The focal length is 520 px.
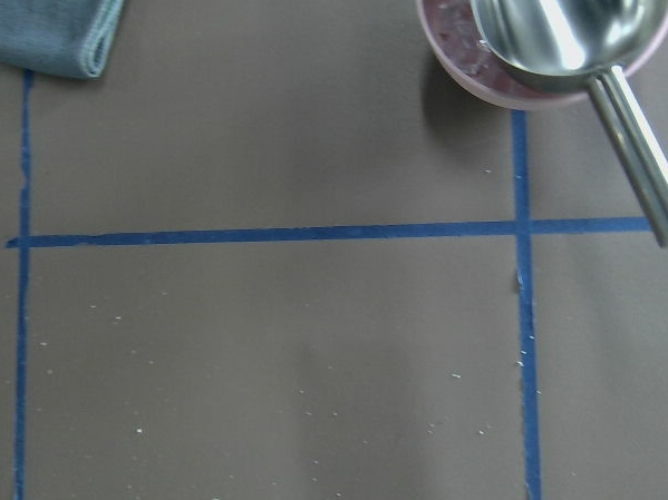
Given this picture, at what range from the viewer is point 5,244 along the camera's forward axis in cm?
43.8

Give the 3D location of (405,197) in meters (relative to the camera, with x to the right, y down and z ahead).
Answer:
(0.053, -0.039, 0.380)

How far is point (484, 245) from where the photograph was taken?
14.47 inches

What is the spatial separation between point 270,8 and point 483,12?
186 mm

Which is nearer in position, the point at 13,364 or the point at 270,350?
the point at 270,350

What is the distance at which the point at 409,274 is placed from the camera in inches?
14.80

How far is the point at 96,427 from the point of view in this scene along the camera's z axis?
1.353 ft

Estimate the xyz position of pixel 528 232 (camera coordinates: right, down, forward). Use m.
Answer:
(0.137, -0.013, 0.363)

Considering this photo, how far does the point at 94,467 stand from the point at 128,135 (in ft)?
0.881

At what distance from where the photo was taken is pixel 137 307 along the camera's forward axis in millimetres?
413

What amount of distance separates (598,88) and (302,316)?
0.795 ft

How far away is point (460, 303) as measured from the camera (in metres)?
0.368

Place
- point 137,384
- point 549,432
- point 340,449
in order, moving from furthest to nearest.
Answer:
point 137,384 > point 340,449 > point 549,432

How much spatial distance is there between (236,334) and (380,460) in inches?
5.56

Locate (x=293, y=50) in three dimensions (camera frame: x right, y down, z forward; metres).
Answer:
(-0.031, -0.156, 0.402)

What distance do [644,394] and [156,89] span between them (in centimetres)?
42.7

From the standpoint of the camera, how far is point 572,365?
352mm

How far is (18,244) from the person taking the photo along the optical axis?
0.435 metres

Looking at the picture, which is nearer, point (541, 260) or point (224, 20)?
point (541, 260)

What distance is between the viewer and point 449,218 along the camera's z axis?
37.3cm

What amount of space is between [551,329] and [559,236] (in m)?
0.065

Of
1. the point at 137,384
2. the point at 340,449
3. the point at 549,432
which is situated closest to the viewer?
the point at 549,432

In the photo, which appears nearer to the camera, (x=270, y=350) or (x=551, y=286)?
(x=551, y=286)
